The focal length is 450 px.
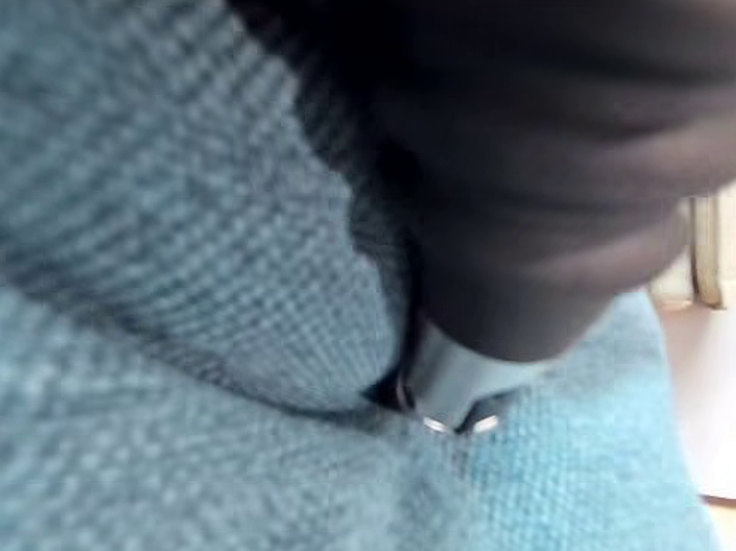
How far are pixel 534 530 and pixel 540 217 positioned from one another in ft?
0.20

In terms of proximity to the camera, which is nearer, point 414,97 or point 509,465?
point 414,97

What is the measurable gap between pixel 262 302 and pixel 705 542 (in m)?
0.12

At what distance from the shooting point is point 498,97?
0.198ft

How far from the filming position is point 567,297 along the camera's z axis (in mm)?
77

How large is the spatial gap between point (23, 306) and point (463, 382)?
66mm

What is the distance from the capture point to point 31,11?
4.4cm

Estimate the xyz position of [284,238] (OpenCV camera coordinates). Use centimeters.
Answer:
(-1.2, -0.6, 6.5)

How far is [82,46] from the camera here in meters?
0.05

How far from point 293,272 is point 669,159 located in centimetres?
5.8

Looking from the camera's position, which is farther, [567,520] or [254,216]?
[567,520]

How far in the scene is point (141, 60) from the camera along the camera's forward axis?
0.05m

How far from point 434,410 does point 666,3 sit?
6.8 centimetres

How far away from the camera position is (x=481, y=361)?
0.08 meters

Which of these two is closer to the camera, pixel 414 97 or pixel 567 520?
pixel 414 97

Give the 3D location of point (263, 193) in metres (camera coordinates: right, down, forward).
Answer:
(-0.015, -0.011, 0.062)

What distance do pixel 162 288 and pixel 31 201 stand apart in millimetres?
18

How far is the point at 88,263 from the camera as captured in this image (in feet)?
0.18

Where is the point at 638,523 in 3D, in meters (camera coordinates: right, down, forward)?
(0.055, 0.051, 0.094)

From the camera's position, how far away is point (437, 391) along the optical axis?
0.268 feet

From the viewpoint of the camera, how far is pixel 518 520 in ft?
0.29
